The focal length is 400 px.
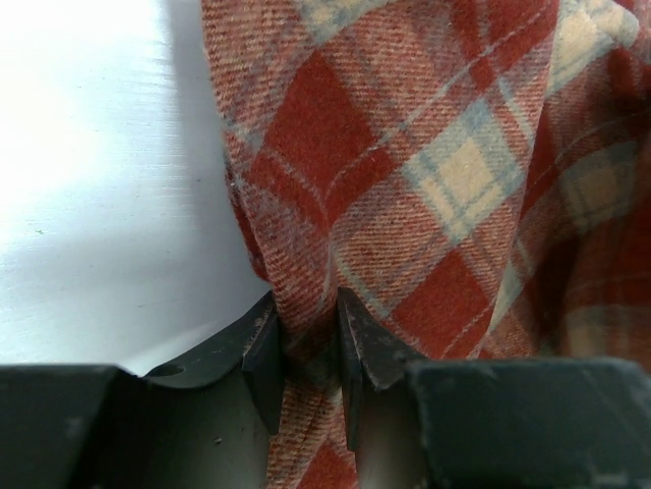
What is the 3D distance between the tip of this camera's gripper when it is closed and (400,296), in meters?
0.035

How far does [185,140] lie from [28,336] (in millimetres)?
73

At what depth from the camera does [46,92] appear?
96 millimetres

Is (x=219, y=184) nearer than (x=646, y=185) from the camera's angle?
Yes

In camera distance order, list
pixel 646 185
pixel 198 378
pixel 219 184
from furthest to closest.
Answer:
pixel 646 185, pixel 219 184, pixel 198 378

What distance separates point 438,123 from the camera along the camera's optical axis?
14.7cm

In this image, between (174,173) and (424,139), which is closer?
(174,173)

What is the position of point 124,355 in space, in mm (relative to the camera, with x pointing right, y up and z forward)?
(-66, -36, 129)

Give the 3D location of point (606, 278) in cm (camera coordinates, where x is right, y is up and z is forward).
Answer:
(14.3, -1.7, 19.7)

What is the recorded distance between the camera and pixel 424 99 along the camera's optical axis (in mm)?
142

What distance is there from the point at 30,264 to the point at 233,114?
69mm

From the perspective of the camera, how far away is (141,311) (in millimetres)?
127

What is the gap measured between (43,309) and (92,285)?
0.046 ft

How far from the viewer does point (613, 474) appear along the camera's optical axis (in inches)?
1.08

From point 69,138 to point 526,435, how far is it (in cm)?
11.7

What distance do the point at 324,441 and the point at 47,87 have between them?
13.3cm

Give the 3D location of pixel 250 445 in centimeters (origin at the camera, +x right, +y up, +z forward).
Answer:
(-1.6, -4.2, 8.2)

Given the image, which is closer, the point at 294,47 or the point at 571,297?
the point at 294,47

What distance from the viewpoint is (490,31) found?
0.479 feet

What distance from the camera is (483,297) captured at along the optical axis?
0.174m

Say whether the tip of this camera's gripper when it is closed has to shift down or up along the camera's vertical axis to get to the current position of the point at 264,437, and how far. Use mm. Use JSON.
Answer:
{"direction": "down", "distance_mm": 32}

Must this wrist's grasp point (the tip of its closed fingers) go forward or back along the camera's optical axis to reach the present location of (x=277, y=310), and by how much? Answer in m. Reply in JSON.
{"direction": "back", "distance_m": 0.032}

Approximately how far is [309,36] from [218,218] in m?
0.063

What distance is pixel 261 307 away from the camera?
11.7cm

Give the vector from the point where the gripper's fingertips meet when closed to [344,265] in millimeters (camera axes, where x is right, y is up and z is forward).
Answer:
(12, 9, -9)

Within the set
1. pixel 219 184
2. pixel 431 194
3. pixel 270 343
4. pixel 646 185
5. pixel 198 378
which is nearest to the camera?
pixel 198 378

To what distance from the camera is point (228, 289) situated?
0.456 feet
